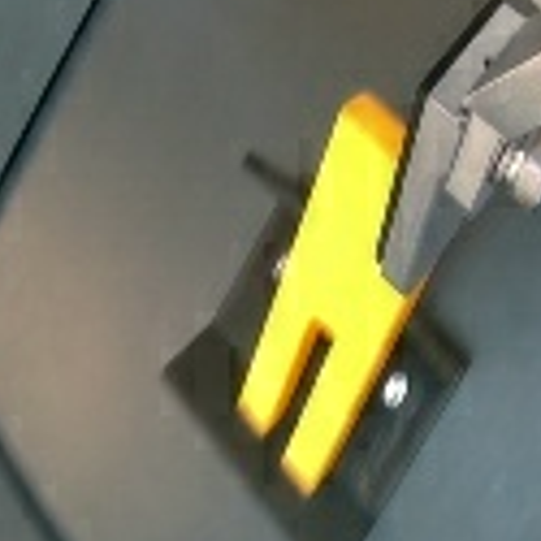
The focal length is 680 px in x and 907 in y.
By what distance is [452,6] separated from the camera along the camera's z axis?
363mm

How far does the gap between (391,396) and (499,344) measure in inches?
2.24

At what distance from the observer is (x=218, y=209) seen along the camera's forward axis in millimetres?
400

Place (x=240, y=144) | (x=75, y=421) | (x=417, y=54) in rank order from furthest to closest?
1. (x=75, y=421)
2. (x=240, y=144)
3. (x=417, y=54)

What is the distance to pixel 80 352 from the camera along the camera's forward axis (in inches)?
16.76

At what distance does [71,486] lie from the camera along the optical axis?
0.42 meters

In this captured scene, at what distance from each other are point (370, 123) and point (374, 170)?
1.5 cm

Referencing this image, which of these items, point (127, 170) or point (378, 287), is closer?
point (378, 287)

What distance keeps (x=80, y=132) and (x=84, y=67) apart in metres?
0.03

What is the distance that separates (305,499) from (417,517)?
5.8 centimetres

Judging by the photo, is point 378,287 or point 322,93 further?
point 322,93

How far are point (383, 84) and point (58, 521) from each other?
0.28 meters

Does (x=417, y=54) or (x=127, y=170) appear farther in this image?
(x=127, y=170)

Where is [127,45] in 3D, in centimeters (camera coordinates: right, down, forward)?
(-9.2, -10.9, 42.4)

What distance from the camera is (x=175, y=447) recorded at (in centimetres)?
40.2

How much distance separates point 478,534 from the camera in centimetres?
34.9

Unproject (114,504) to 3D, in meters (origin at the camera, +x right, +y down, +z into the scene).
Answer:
(-0.095, 0.107, 0.413)

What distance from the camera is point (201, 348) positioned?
38.0 cm

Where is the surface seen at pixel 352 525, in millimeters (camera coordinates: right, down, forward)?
(41, 96, 351)

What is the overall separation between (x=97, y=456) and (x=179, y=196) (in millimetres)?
131

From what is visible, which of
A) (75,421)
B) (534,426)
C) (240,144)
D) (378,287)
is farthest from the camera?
(75,421)

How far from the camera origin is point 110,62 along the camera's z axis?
428 mm

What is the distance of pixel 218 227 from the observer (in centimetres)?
40.0
